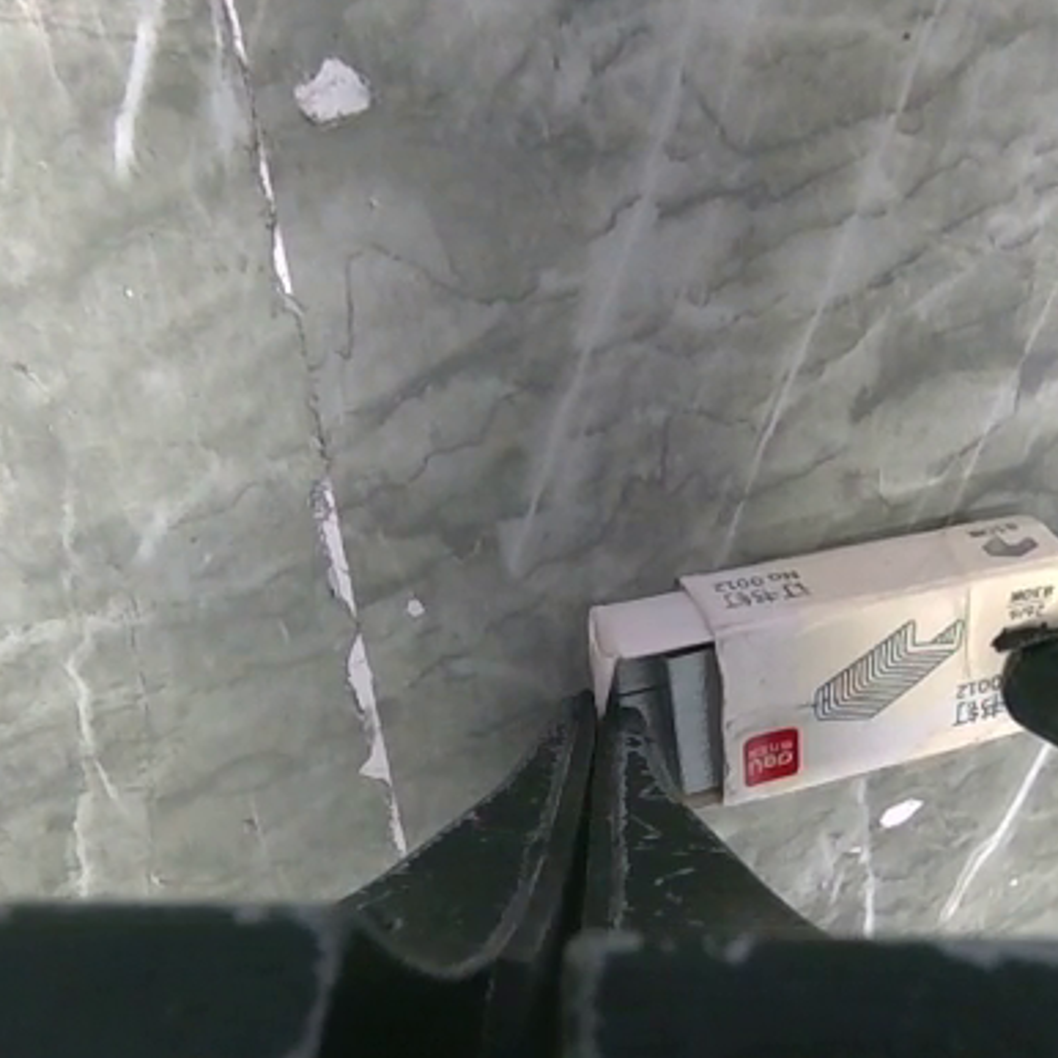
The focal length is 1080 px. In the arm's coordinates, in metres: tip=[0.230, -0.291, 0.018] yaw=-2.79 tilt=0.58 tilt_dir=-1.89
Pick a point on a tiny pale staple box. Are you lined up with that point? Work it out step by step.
Tiny pale staple box: pixel (788, 672)
Spot straight below the gripper: (586, 698)
Error right in the picture ~ 0.023 m
Error up in the picture ~ 0.008 m
Picture right, in the arm's axes = (cos(yaw), sin(yaw)) = (cos(-2.79), sin(-2.79)) = (-0.939, -0.344)
Picture up, in the arm's axes = (-sin(yaw), cos(yaw)) = (0.344, -0.939)
Move = error right * picture right + error up * picture up = 0.023 * (-0.939, -0.344) + 0.008 * (0.344, -0.939) = (-0.019, -0.015) m
New position = tip + move = (0.230, -0.291) + (-0.019, -0.015) = (0.211, -0.306) m
Length of the move = sqrt((-0.019)**2 + (-0.015)**2) = 0.024 m
Lined up (within 0.02 m)? 0.024 >= 0.02, so no
